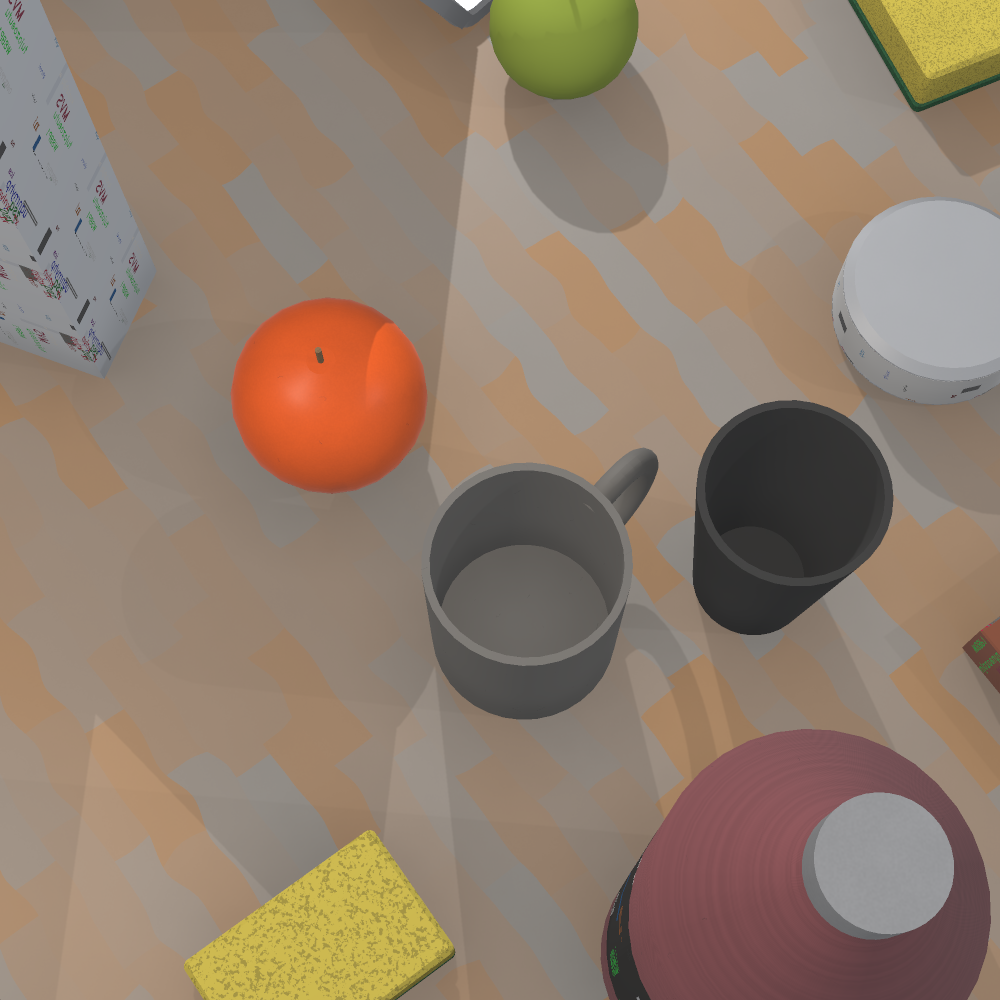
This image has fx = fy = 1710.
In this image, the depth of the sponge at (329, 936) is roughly 25.2 in.
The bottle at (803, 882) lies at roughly 15.0 in from the camera.
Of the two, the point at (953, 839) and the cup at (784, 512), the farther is the cup at (784, 512).
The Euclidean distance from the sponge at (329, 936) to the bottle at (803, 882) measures 11.8 in.
